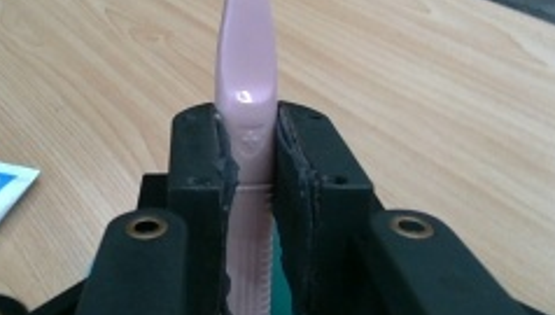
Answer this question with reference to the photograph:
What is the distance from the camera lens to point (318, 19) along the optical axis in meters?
0.378

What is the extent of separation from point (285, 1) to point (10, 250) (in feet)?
0.873

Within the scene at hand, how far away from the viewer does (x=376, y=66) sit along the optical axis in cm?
34.2

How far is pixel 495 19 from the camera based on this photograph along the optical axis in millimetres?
375

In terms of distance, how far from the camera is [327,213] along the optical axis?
0.252 feet

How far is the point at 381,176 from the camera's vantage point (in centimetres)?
28.3

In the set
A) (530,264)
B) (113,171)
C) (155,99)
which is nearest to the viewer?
(530,264)

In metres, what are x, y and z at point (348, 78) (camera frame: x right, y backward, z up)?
(0.045, -0.335, 0.052)

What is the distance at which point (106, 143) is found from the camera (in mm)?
296

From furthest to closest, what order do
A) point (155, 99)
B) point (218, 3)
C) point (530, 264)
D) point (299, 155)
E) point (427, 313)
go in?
point (218, 3), point (155, 99), point (530, 264), point (299, 155), point (427, 313)

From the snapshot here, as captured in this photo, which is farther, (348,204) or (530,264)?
(530,264)

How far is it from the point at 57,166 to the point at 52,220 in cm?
3.8

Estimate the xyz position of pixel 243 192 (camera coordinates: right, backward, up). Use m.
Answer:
(-0.006, -0.092, -0.006)

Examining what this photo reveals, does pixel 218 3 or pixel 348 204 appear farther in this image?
pixel 218 3

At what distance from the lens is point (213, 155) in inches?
3.16

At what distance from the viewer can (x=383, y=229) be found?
0.074m

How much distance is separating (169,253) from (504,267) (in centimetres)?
22.2

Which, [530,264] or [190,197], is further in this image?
[530,264]

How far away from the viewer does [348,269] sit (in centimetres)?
8.0

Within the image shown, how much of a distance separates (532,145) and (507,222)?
0.189 ft

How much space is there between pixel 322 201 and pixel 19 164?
0.859 ft

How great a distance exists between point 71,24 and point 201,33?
0.354 feet

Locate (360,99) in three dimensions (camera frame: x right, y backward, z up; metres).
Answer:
(0.050, -0.322, 0.036)
